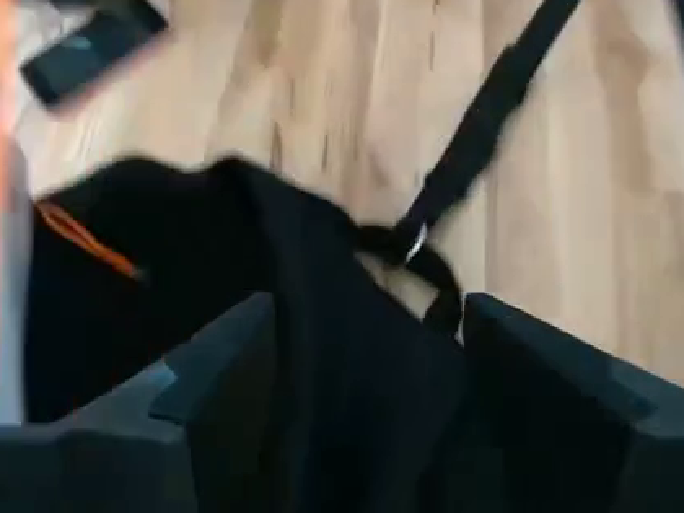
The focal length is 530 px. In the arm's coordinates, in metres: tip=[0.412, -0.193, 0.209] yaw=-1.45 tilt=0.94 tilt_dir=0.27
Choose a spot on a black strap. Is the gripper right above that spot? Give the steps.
Black strap: at (394, 243)
Spot straight below the gripper: (418, 464)
Error right in the image ≈ -0.004 m
Error up in the image ≈ 0.141 m
Image right, in the arm's axes = (cos(yaw), sin(yaw)) = (cos(-1.45), sin(-1.45)) = (0.121, -0.993)
Image up, in the arm's axes = (-sin(yaw), cos(yaw)) = (0.993, 0.121)
Move = error right × image right + error up × image up = -0.004 × (0.121, -0.993) + 0.141 × (0.993, 0.121) = (0.140, 0.021) m
Target = tip + move = (0.412, -0.193) + (0.140, 0.021) = (0.552, -0.172) m
Distance to move = √(0.140² + 0.021²) = 0.142 m
Lined up (within 0.02 m)? 0.142 ≥ 0.02, so no
